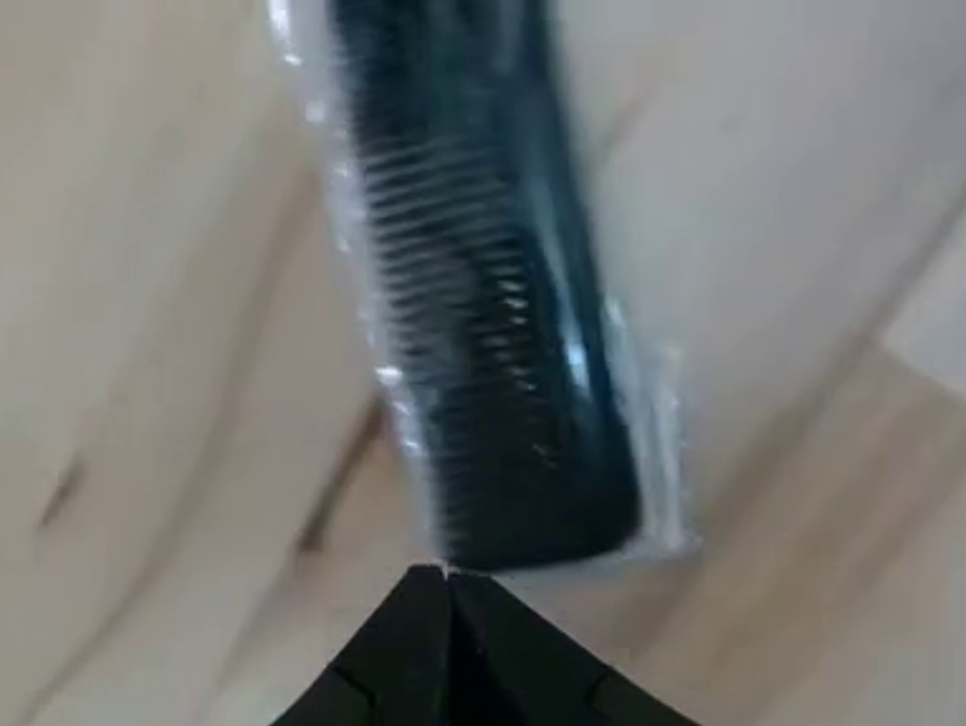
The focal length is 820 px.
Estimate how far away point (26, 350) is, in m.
0.123
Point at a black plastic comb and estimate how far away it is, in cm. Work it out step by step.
Pixel: (458, 130)
Opposite edges: (381, 294), (593, 254)
Span in the image = sqrt((593 - 381)^2 + (294 - 254)^2) = 216 px
True span ≈ 2.9 cm
Distance = focal length * true span / span in the image = 820 * 2.9 / 216 = 11.0 cm
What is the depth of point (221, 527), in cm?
12.4
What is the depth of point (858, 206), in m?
0.110
